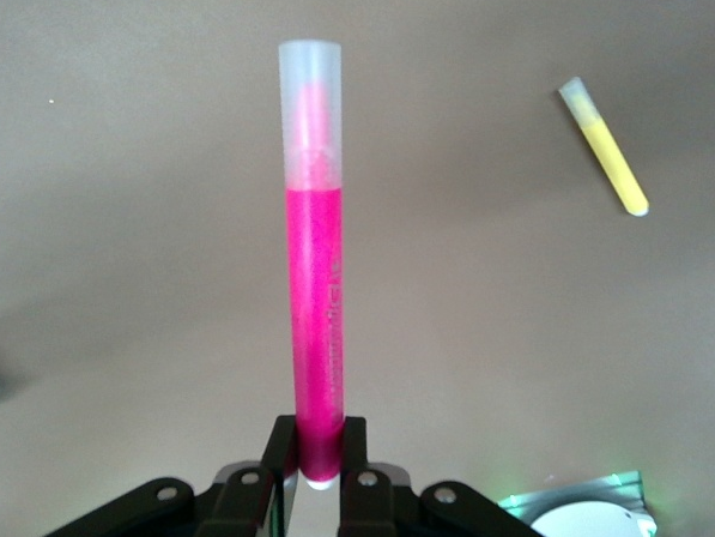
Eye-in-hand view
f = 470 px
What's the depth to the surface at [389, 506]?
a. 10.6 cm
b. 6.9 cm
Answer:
a.
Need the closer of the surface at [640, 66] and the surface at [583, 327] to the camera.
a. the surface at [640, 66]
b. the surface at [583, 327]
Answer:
a.
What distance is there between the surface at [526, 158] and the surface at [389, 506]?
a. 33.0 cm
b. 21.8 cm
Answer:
a.
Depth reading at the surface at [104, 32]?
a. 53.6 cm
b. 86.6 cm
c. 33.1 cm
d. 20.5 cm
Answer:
c.
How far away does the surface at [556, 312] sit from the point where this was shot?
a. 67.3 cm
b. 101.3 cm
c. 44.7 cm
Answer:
c.
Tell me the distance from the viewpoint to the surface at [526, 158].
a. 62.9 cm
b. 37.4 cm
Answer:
b.
